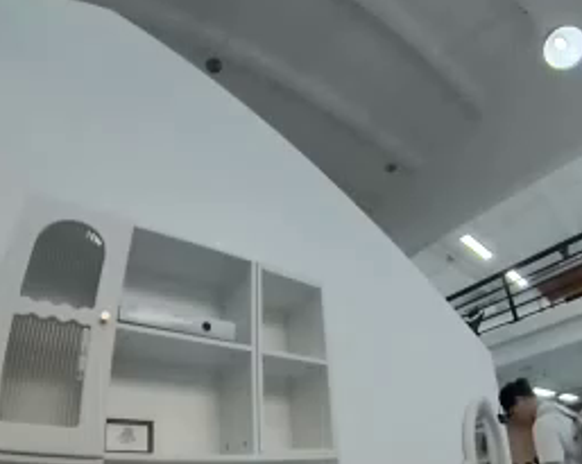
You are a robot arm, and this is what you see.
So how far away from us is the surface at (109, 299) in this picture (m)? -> 0.809 m
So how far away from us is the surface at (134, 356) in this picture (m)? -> 0.935 m
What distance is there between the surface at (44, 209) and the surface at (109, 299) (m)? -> 0.317 m
